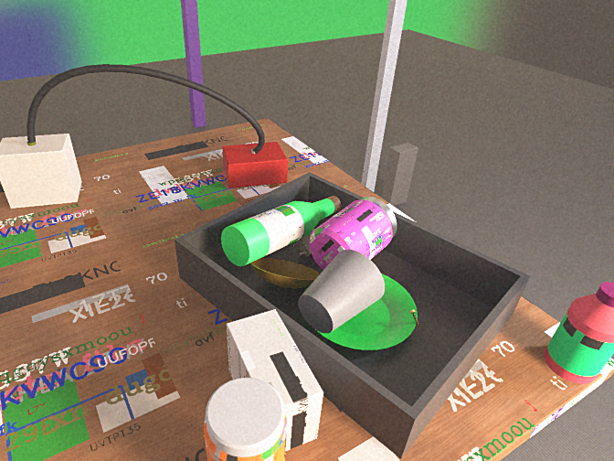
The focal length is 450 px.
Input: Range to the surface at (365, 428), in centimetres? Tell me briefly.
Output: Estimated at 51.2 centimetres.
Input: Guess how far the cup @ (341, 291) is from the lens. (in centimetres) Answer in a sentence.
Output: It's 57.4 centimetres away.
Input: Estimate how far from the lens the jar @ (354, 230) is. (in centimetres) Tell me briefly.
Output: 64.7 centimetres.
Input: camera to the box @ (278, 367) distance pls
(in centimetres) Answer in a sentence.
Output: I'd say 47.0 centimetres.
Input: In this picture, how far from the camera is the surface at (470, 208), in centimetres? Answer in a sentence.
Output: The surface at (470, 208) sits about 259.7 centimetres away.
